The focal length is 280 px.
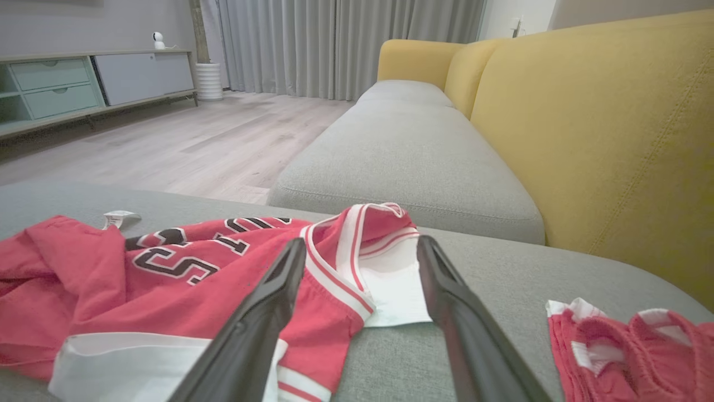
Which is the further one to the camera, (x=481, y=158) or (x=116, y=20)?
(x=116, y=20)

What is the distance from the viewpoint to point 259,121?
2292 mm

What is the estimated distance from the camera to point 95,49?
189.5cm

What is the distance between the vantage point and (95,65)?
1.683 metres

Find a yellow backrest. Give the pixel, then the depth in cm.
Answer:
(603, 128), 42.7 cm

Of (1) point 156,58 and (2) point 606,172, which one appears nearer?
(2) point 606,172

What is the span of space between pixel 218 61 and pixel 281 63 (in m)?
0.764

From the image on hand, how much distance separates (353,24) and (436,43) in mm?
1213

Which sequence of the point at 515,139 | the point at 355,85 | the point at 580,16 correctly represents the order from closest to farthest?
the point at 515,139, the point at 580,16, the point at 355,85

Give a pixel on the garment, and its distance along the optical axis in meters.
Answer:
[167, 278], 0.220 meters

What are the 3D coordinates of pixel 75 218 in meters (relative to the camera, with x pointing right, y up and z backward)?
(-0.344, 0.006, -0.321)

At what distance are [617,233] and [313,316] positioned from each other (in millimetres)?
487

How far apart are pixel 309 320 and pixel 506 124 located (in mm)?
899

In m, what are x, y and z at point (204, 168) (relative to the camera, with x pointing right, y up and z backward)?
(-0.788, 0.283, -1.404)

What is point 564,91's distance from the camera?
55.0 centimetres

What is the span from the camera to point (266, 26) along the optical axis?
124.38 inches

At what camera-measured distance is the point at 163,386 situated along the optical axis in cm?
16.0

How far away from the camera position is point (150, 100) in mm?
2139

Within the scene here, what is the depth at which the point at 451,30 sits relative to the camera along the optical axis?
9.466ft
